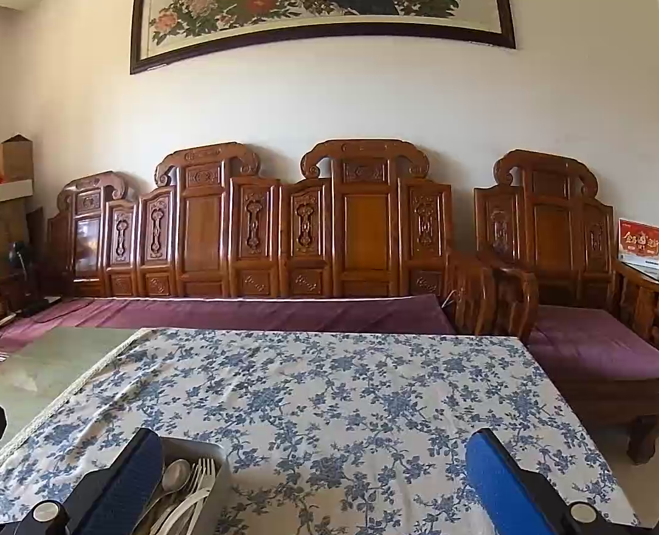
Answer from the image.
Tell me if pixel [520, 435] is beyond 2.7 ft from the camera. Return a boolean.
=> false
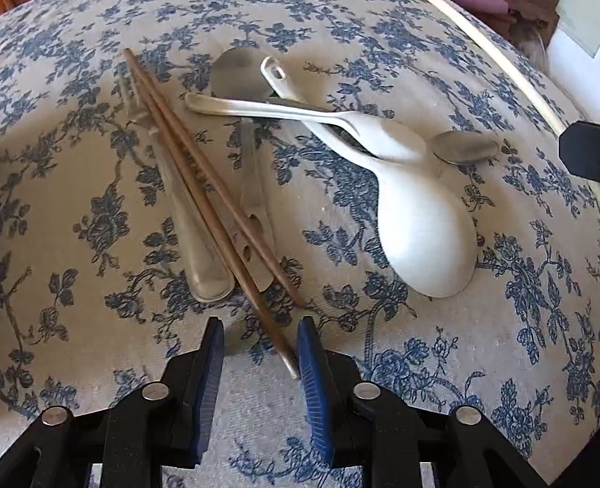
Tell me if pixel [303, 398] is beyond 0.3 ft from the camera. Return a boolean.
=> true
